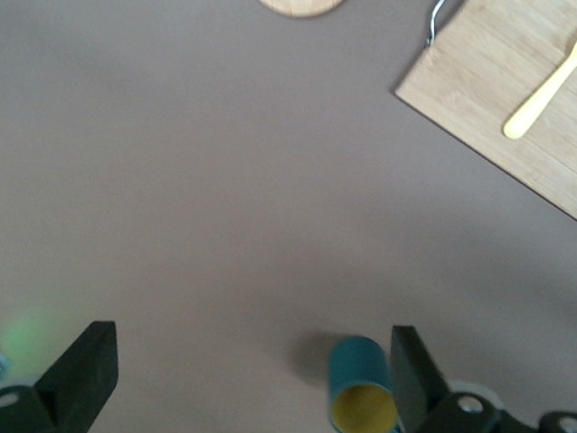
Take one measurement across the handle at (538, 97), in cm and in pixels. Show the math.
True size ≈ 10.4 cm
Edges: (508, 136), (571, 57)
Size in the image = √((571 - 508)² + (136 - 57)²) = 101 px
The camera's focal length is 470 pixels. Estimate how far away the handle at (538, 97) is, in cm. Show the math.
Depth = focal length × true size / size in the image = 470 × 10.4 / 101 = 48.4 cm
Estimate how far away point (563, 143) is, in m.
0.522
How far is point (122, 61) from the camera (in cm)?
55.2
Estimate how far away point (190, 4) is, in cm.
53.2
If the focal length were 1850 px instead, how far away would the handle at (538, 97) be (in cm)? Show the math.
Depth = focal length × true size / size in the image = 1850 × 10.4 / 101 = 190.5 cm
